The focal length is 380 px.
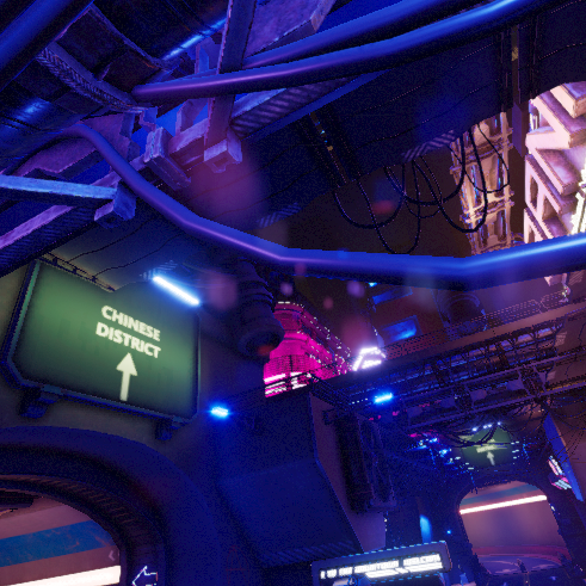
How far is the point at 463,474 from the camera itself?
53641 millimetres

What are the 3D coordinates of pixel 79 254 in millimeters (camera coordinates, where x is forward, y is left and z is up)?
(11264, 6033, 1091)

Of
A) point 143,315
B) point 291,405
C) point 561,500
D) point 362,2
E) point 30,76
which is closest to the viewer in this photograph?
point 30,76

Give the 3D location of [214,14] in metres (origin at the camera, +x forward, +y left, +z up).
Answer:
(2.58, 0.52, 1.86)

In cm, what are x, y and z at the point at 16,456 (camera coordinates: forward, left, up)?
(1313, 898, -533)

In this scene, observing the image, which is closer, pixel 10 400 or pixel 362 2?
pixel 362 2

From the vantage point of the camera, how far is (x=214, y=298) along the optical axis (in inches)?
840

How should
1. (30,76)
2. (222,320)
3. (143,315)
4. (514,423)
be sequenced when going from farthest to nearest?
1. (514,423)
2. (222,320)
3. (143,315)
4. (30,76)

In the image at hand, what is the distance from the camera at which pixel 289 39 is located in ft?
10.5

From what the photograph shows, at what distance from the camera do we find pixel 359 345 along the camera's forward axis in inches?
2825

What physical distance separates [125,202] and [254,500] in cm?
1664

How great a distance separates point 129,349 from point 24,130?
1259 centimetres

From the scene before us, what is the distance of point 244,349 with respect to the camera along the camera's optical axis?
20.2 m

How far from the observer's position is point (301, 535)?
54.7 feet

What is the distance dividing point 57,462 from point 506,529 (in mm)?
87335

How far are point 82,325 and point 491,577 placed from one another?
65.0m

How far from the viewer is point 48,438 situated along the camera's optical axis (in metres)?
12.8

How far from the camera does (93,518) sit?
56.0 feet

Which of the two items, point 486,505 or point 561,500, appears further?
point 486,505

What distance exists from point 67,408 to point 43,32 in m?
13.2

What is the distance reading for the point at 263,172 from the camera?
945cm

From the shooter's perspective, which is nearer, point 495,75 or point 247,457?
point 495,75

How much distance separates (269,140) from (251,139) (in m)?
6.12
